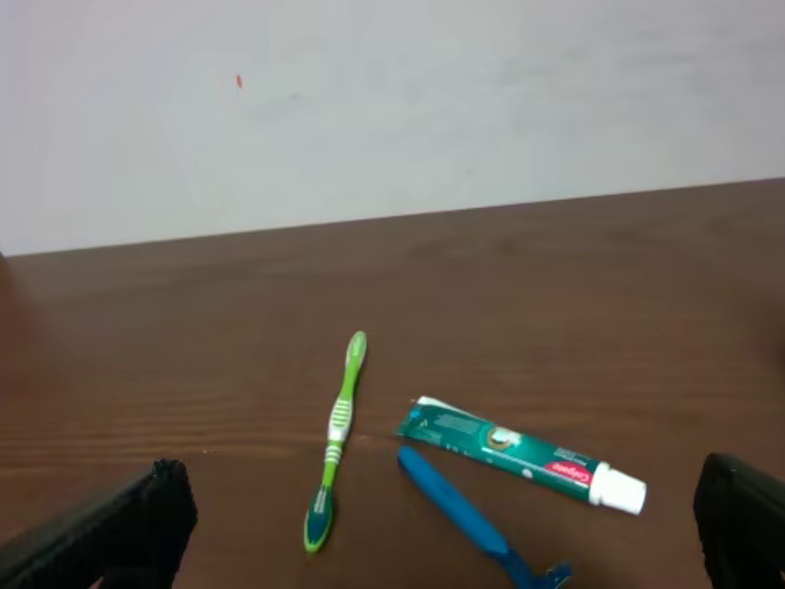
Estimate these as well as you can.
- Compute the displacement from the fingertips to the blue razor @ (432,483) in the end-effector frame. Answer in cm. Answer in JSON. Use signs: + is right and up and forward.
- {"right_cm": 0.1, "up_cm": -13.9, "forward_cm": 13.6}
- Compute the displacement from the fingertips to the toothbrush @ (319,512) in the end-effector frame. Answer in cm. Answer in JSON. Count right and up and forward as positive.
- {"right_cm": -5.7, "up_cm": -15.0, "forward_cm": 12.6}
- how far is the teal toothpaste tube @ (439,424) in front of gripper along the direction its pointing
Answer in cm. Answer in JSON.
- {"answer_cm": 17.9}
- Exercise: find the lateral displacement from the fingertips to the teal toothpaste tube @ (439,424). Answer in cm. Answer in JSON. Count right as positive.
- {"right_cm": 0.5}
